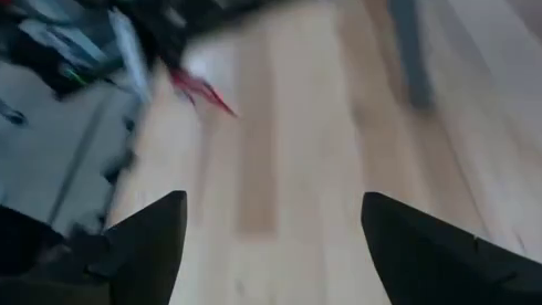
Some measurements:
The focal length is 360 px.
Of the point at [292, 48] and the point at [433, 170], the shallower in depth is the point at [433, 170].
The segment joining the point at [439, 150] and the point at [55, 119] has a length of 3127 mm.
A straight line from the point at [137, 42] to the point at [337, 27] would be 346 mm long.
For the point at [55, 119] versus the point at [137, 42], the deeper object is the point at [55, 119].
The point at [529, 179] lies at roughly 282 mm from the camera.
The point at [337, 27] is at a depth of 493 mm.
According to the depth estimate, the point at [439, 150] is 325 mm from the camera.
